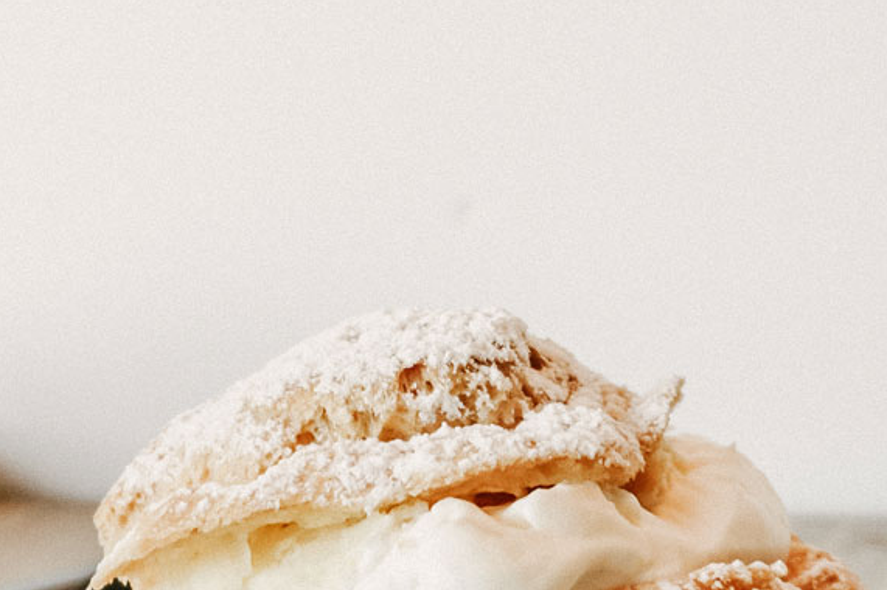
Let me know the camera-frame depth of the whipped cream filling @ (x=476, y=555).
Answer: 9.5 in
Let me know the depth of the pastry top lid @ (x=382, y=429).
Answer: 10.0 in
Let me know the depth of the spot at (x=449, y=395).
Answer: 10.1 in
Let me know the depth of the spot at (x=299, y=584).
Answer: 9.9 in
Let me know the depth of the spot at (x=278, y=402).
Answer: 10.1 in
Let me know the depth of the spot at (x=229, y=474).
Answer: 9.9 in
